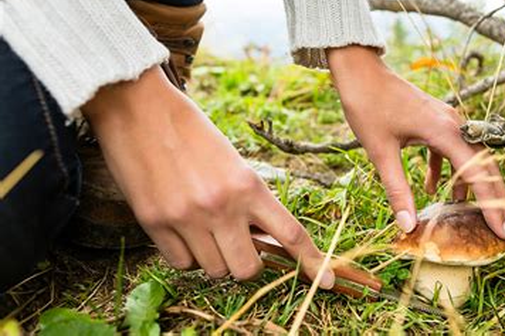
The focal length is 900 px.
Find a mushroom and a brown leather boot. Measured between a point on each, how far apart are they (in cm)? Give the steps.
Mushroom: at (450, 250), depth ~ 64.7 cm
Brown leather boot: at (98, 182), depth ~ 70.5 cm
Offset in the image plane ~ 27.2 cm
Depth offset = 70.5 - 64.7 = 5.8 cm
Distance = sqrt(offset in the image plane**2 + depth offset**2) = sqrt(27.2**2 + 5.8**2) = 27.8 cm
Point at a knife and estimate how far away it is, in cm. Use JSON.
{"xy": [342, 272], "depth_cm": 65.8}
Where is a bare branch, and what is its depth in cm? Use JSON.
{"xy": [500, 36], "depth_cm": 98.9}
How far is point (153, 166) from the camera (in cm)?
57.1
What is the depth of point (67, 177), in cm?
59.8
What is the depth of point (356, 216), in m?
0.774
